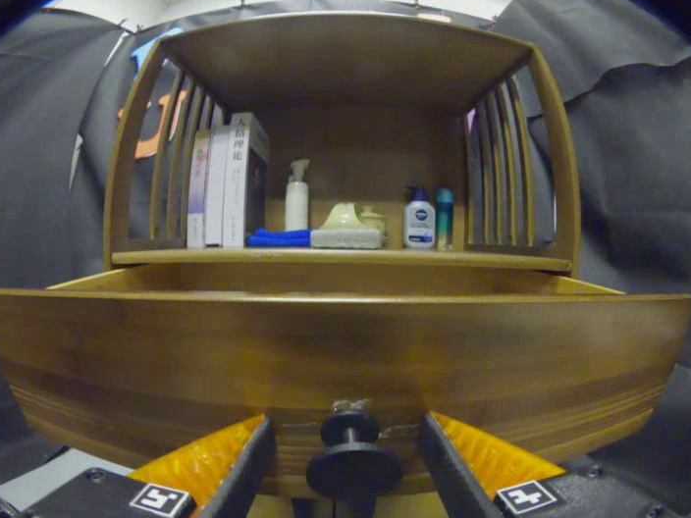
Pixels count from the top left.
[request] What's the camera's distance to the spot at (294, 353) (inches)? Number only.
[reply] 4.7
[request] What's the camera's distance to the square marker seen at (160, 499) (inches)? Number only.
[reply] 1.9
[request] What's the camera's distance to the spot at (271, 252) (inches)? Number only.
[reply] 11.8
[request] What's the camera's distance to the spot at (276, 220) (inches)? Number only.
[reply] 25.4
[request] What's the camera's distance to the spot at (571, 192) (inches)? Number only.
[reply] 11.4
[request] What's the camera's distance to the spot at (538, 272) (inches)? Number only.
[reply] 12.5
